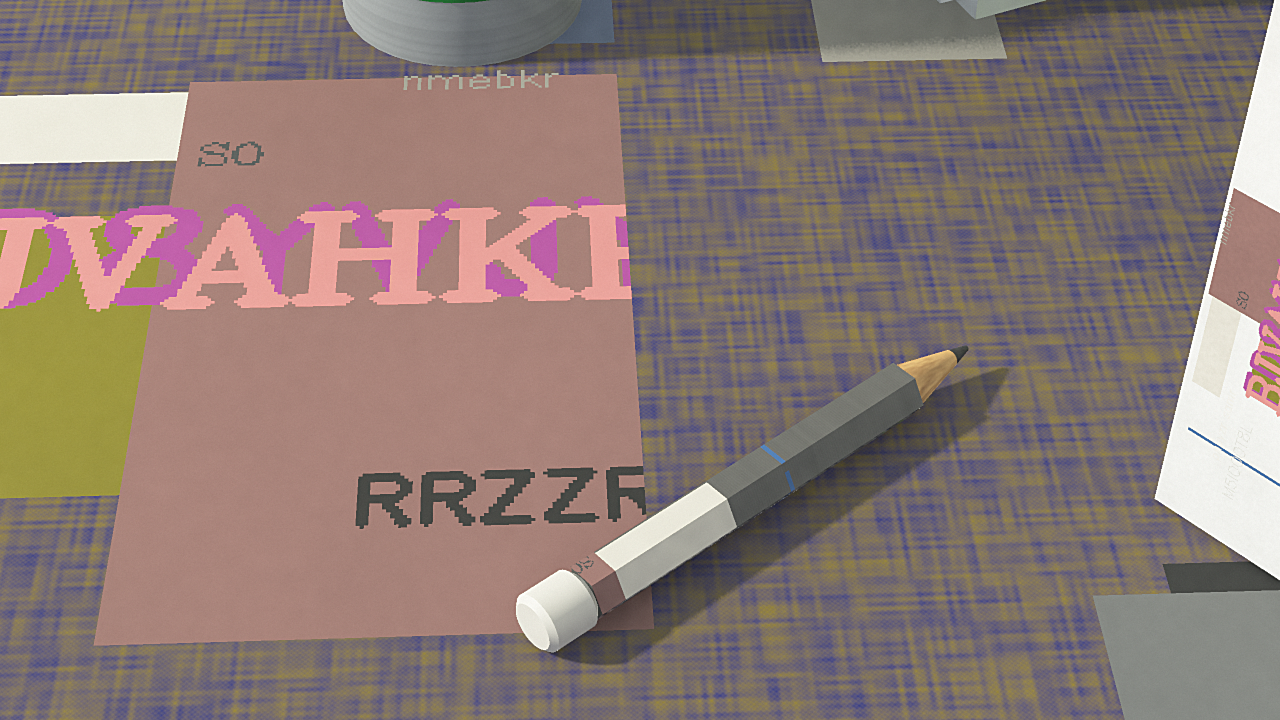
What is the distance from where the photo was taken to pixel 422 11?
0.434 m

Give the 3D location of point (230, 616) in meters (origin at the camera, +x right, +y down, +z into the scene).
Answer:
(-0.062, 0.039, 0.337)

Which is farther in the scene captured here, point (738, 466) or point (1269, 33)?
point (738, 466)

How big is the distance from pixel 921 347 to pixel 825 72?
0.267 ft

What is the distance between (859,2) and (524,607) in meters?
0.182

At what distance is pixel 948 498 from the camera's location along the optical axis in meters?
0.356

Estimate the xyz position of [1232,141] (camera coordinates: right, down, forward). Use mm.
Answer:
(113, -42, 426)

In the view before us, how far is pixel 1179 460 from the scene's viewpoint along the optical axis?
13.66 inches

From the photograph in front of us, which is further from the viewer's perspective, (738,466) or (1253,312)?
(738,466)

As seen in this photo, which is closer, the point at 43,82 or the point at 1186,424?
the point at 1186,424

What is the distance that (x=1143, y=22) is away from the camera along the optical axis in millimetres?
456

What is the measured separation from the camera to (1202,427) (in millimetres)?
340

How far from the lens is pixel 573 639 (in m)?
0.330

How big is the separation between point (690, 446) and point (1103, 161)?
0.362 feet

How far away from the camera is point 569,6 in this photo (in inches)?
17.68

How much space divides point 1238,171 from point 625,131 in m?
0.146

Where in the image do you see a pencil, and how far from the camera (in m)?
(726, 502), 0.343 m

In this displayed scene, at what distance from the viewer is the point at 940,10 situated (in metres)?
0.458
